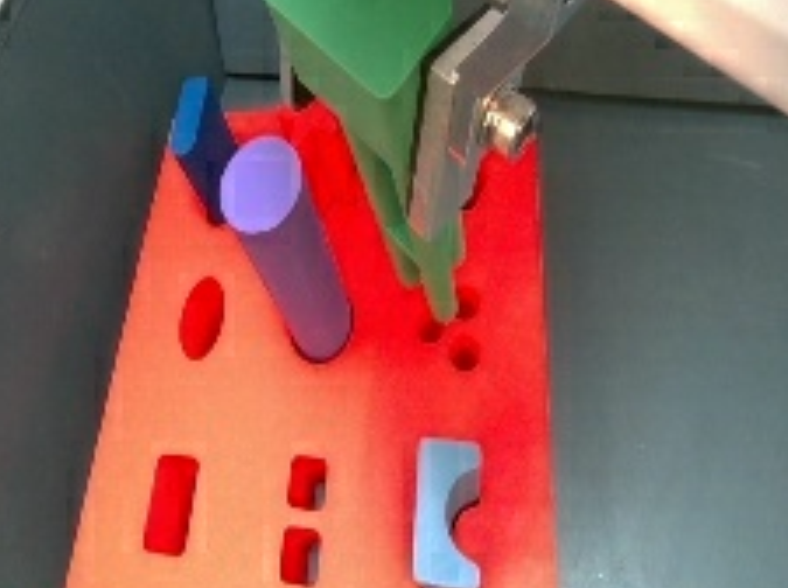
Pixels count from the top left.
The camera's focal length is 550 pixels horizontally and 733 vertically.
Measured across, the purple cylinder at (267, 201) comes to 3.1 centimeters.
